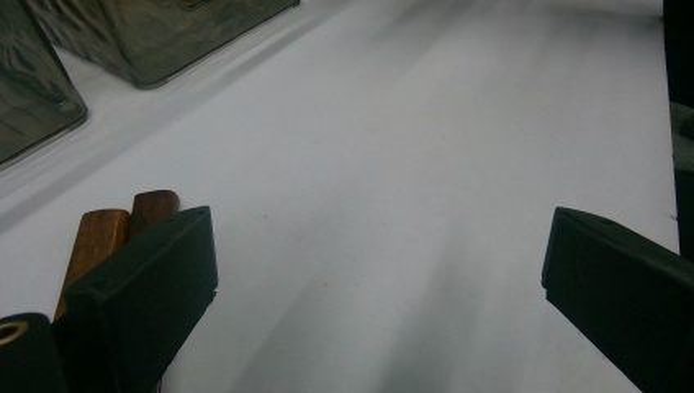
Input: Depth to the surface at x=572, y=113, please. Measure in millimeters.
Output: 218mm
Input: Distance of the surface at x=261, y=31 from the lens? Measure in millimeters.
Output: 242mm
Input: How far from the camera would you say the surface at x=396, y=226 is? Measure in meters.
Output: 0.154m
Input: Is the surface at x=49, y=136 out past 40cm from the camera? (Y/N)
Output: N
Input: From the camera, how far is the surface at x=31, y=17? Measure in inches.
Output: 5.6in
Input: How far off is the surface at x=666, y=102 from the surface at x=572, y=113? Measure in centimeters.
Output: 7.6cm
